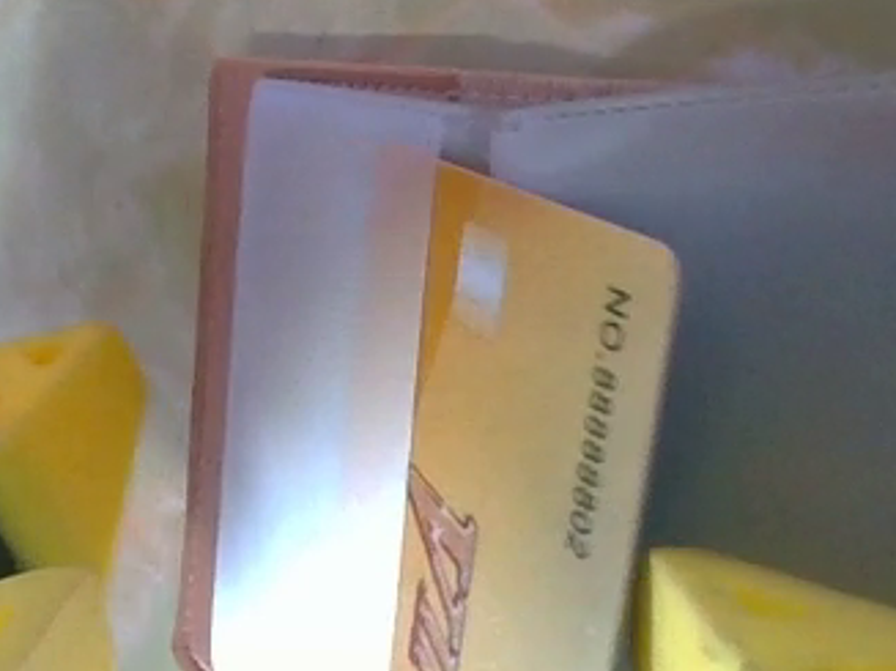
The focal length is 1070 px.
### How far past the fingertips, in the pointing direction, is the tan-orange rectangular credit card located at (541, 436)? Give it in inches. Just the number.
0.5

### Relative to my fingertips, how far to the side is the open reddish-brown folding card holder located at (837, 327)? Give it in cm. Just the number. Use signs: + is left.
-4.0

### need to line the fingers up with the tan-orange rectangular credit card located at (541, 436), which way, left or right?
right

